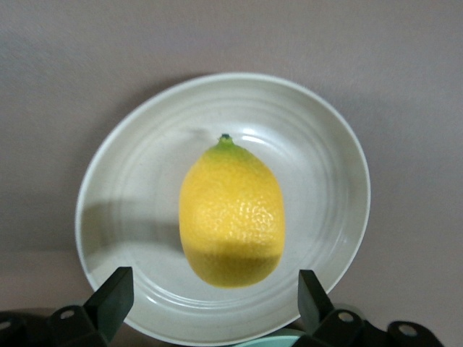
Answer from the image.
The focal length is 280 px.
### I'm wondering whether the yellow lemon at (232, 213) is less wide than 140 mm. Reply YES or NO.
YES

### Depth of the yellow lemon at (232, 213) from the viewer? Use millimeters. Roughly is fine.
140 mm

### what is distance between the yellow lemon at (232, 213) and the beige plate at (310, 144)
Use millimeters. Roughly is fine.
85 mm

### Camera-to-beige plate at (310, 144) range? Use millimeters. Roughly is fine.
193 mm

### longest dimension the yellow lemon at (232, 213)
Use millimeters. Roughly is fine.
83 mm

